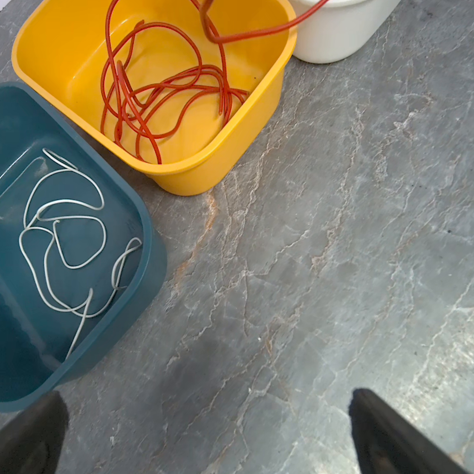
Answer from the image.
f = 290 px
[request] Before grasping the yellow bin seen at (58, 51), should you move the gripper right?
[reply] No
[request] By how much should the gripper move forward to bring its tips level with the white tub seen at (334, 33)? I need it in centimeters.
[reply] 20.9 centimeters
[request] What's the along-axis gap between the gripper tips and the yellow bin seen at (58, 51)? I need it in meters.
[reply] 0.295 meters
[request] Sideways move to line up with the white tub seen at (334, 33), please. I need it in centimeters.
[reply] Right: 10.7 centimeters
